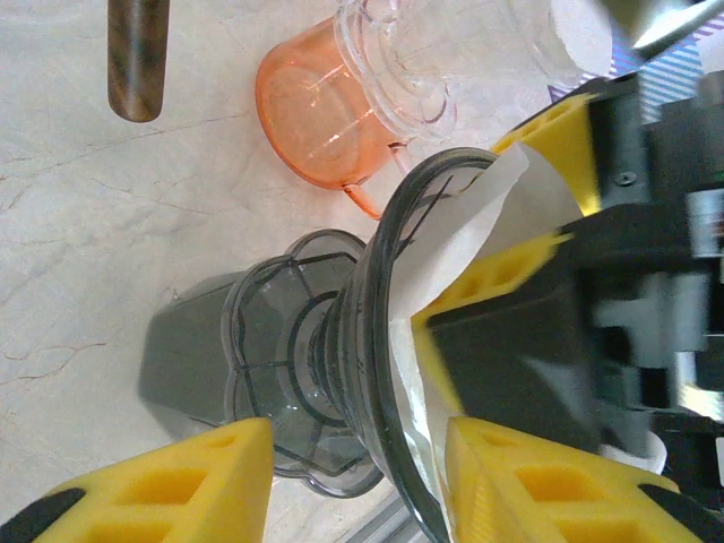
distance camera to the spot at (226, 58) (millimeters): 275
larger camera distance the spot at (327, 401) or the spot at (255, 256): spot at (255, 256)
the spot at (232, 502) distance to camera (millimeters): 65
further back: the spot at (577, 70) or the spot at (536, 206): spot at (577, 70)
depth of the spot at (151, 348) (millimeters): 215
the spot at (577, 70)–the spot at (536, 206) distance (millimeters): 85
